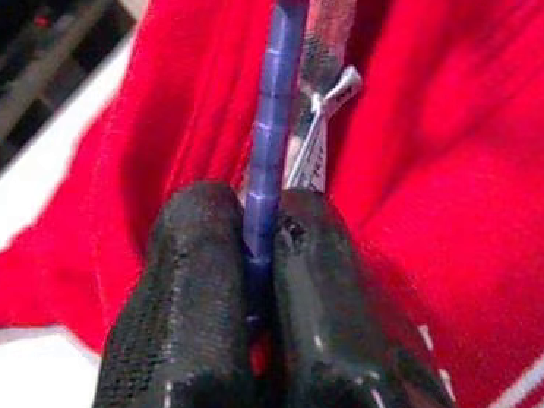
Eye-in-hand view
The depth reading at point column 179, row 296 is 6.4 cm.
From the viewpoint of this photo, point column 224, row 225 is 7.5 cm away.
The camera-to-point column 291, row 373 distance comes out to 6.4 cm.
